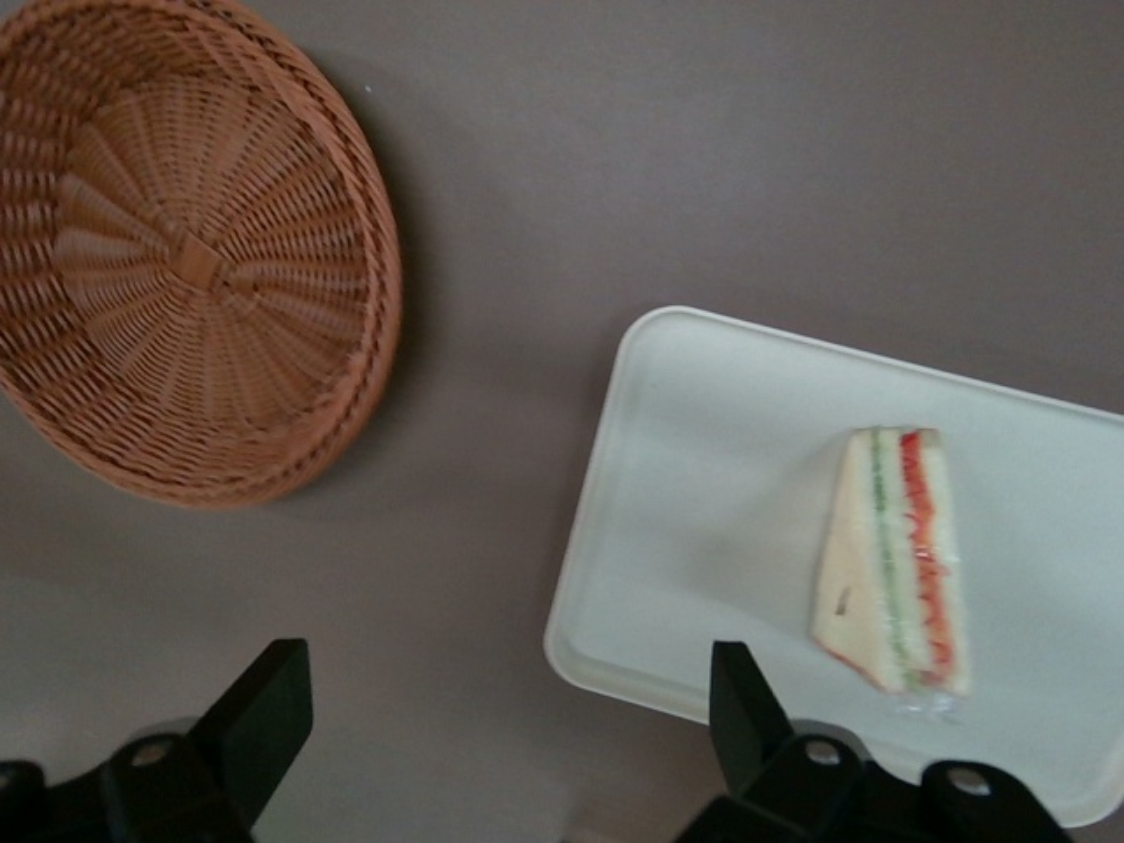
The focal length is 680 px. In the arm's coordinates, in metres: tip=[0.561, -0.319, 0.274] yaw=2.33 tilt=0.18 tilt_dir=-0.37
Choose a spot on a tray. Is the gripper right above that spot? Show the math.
Tray: pixel (703, 510)
Going straight down, the gripper lands at: (615, 412)
Offset right in the image ≈ 0.055 m
Offset up in the image ≈ -0.062 m
Image right, in the arm's axes = (cos(yaw), sin(yaw)) = (cos(2.33), sin(2.33)) = (-0.688, 0.725)
Image up, in the arm's axes = (-sin(yaw), cos(yaw)) = (-0.725, -0.688)
Move = offset right · image right + offset up · image up = 0.055 · (-0.688, 0.725) + (-0.062) · (-0.725, -0.688) = (0.007, 0.083) m
Target = tip + move = (0.561, -0.319) + (0.007, 0.083) = (0.568, -0.236) m
Distance to move = √(0.007² + 0.083²) = 0.083 m
Lined up (within 0.02 m)? 0.083 ≥ 0.02, so no
